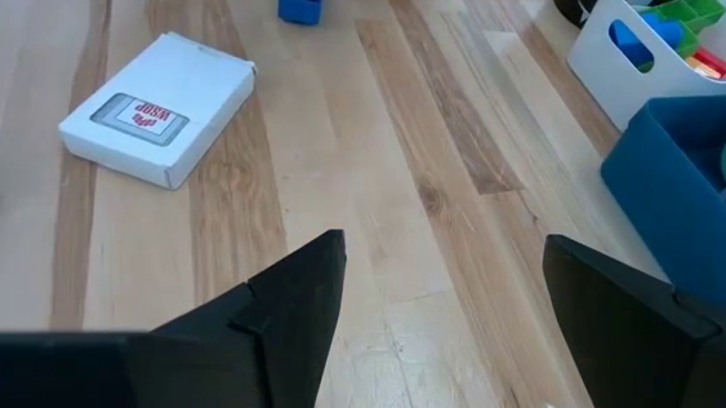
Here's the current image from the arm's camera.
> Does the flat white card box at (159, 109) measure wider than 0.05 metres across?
yes
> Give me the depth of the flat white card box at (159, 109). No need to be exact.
~23 centimetres
